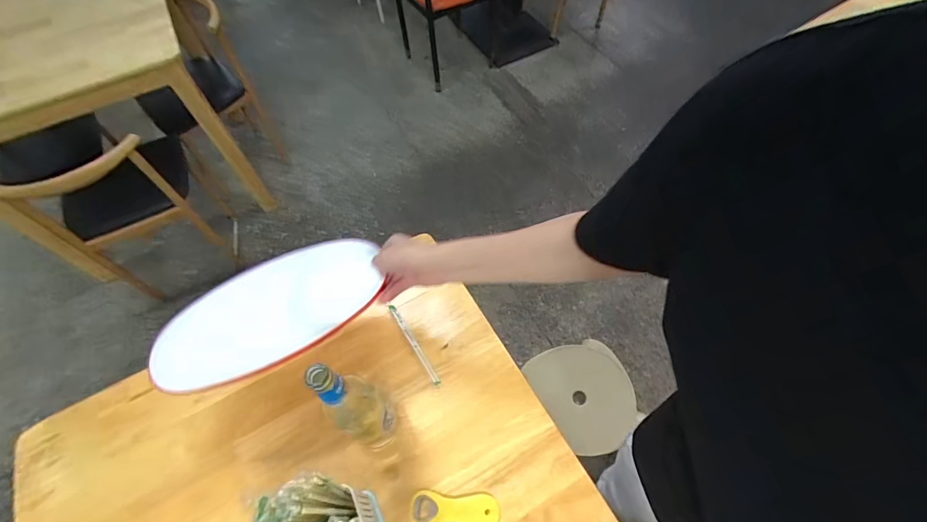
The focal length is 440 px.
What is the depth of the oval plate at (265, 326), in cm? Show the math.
Endpoints: (149, 370), (375, 266)
True size ≈ 40.3 cm
Size in the image = √((375 − 149)² + (370 − 266)²) = 249 px
Depth = focal length × true size ÷ size in the image = 440 × 40.3 ÷ 249 = 71.2 cm
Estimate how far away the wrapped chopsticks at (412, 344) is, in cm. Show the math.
Endpoints: (390, 304), (438, 385)
True size ≈ 16.5 cm
Size in the image = √((438 − 390)² + (385 − 304)²) = 94 px
Depth = focal length × true size ÷ size in the image = 440 × 16.5 ÷ 94 = 77.2 cm
